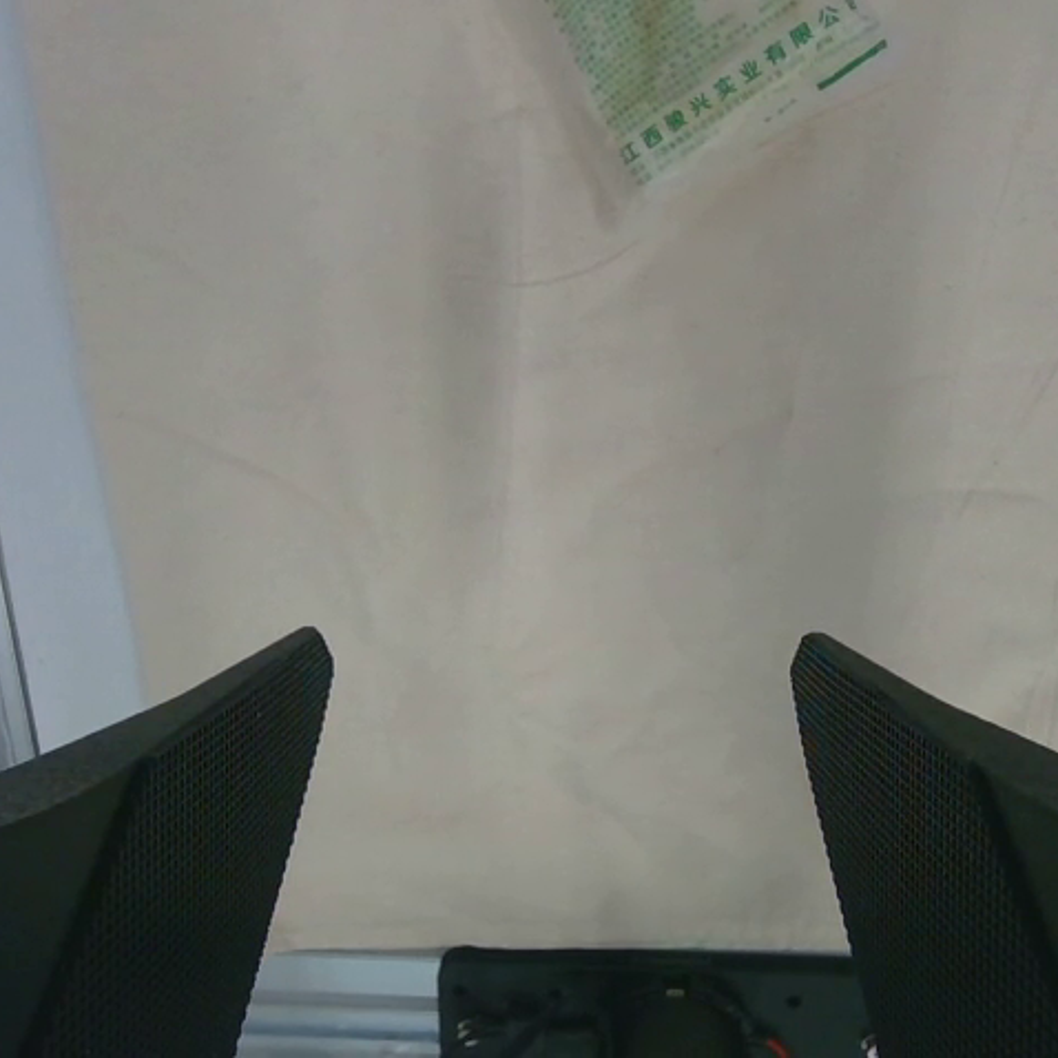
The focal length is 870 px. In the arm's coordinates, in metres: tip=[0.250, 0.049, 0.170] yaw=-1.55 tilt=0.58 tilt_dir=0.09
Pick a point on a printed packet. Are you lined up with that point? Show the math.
Printed packet: pixel (718, 85)
Spot straight below the gripper: (582, 467)
Offset right in the image ≈ 0.036 m
Offset up in the image ≈ 0.113 m
Image right, in the arm's axes = (cos(yaw), sin(yaw)) = (cos(-1.55), sin(-1.55)) = (0.021, -1.000)
Image up, in the arm's axes = (-sin(yaw), cos(yaw)) = (1.000, 0.021)
Move = offset right * image right + offset up * image up = 0.036 * (0.021, -1.000) + 0.113 * (1.000, 0.021) = (0.114, -0.034) m
Goal = tip + move = (0.250, 0.049) + (0.114, -0.034) = (0.364, 0.015) m
Length of the move = sqrt(0.114^2 + (-0.034)^2) = 0.119 m
Lined up (within 0.02 m)? 0.119 >= 0.02, so no
